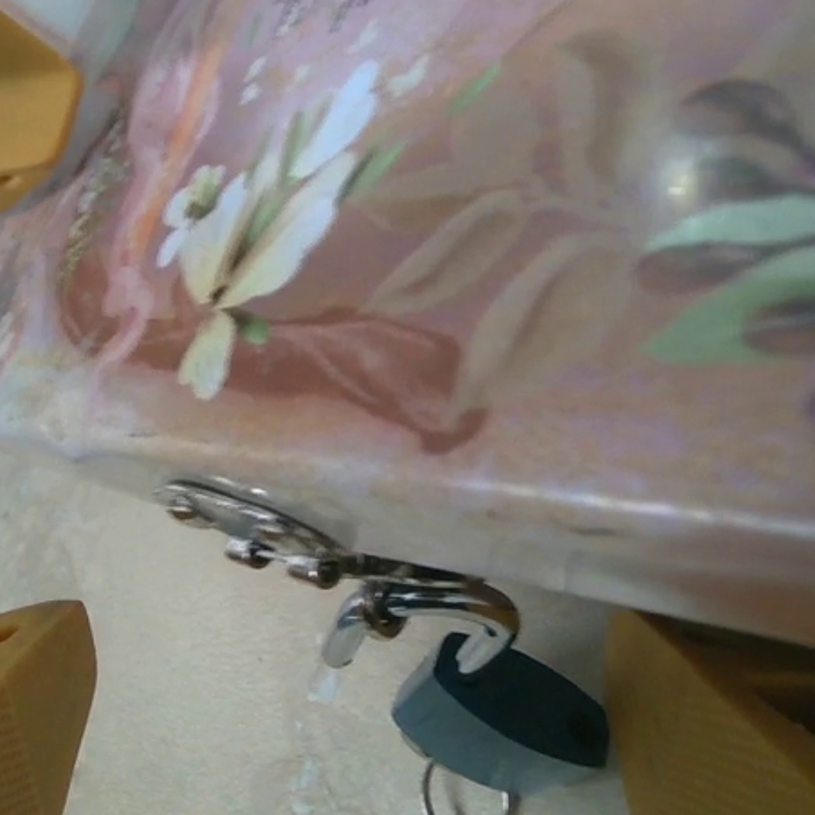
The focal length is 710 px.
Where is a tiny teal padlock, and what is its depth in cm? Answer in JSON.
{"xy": [536, 750], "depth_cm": 9.9}
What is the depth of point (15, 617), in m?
0.086
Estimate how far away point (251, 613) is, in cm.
17.6
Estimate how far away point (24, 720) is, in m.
0.077
